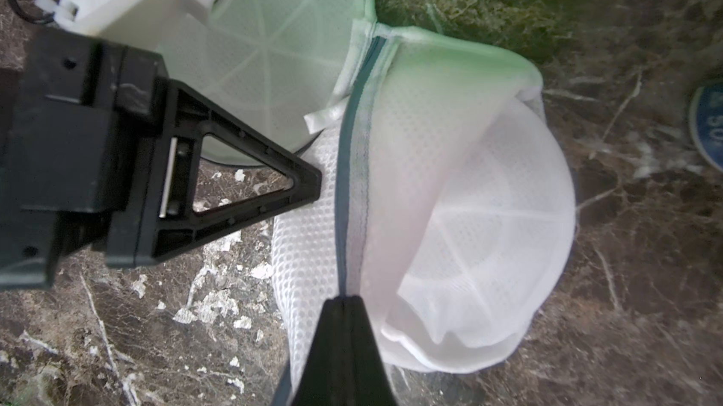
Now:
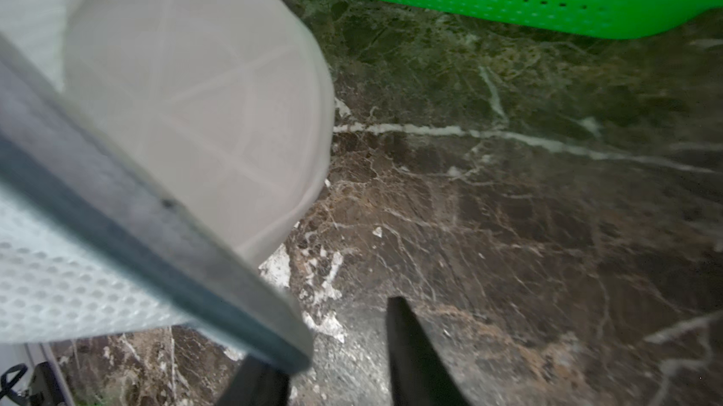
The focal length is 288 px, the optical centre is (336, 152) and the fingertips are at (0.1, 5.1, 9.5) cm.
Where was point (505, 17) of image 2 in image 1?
out of view
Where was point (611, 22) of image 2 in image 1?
out of view
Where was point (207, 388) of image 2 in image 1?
[158, 356]
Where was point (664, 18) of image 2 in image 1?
out of view
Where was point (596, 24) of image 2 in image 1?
out of view
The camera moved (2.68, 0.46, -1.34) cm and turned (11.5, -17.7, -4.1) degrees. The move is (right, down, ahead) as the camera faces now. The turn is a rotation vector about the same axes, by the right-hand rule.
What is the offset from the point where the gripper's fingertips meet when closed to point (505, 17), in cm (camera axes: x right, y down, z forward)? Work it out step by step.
In image 1: out of view, so can't triangulate
Depth by eye: about 16.6 cm
Right of the camera: about 9.8 cm
Down from the camera: about -7.3 cm
From the fingertips = (right, down, depth) - fingertips = (9.8, -7.3, 16.6) - (0.1, 5.1, 9.5) = (9.7, -12.4, 7.1) cm
Is that point where the fingertips would close? no
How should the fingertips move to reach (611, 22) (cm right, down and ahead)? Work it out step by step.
In image 1: out of view, so can't triangulate
Depth by eye: about 13.2 cm
Right of the camera: about 12.6 cm
Down from the camera: about -5.6 cm
From the fingertips = (right, down, depth) - fingertips = (12.6, -5.6, 13.2) - (0.1, 5.1, 9.5) = (12.5, -10.7, 3.7) cm
Is that point where the fingertips would close? no
